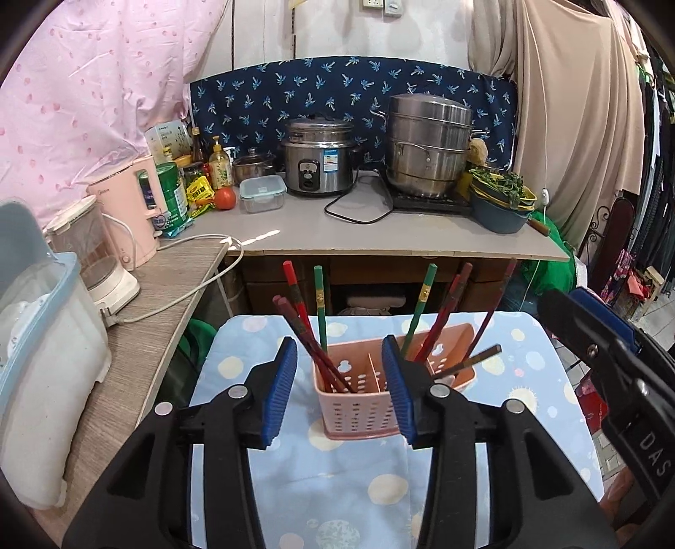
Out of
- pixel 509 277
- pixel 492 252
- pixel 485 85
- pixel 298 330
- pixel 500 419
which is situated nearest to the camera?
pixel 500 419

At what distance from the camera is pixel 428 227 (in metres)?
0.70

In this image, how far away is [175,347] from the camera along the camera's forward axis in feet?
1.15

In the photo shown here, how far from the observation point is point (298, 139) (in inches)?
29.11

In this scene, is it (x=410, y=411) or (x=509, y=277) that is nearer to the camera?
(x=410, y=411)

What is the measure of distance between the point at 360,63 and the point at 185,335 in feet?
3.63

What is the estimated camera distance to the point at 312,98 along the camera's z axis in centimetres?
86.0

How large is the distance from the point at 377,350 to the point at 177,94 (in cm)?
114.2

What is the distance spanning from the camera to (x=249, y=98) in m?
0.85

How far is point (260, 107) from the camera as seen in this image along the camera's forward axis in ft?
2.90

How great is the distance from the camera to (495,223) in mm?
685

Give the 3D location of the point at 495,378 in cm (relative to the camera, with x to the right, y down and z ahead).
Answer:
(26.3, 17.6, 35.3)

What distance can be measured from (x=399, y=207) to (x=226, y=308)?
60.1cm

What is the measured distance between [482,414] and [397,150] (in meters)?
0.79

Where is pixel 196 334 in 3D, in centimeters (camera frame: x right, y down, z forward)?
(-39.4, 16.9, 63.2)

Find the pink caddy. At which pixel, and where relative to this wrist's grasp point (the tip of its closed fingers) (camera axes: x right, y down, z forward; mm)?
(359, 412), offset (22, 110, 113)

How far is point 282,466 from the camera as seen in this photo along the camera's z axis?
0.27 meters

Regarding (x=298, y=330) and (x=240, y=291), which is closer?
(x=298, y=330)
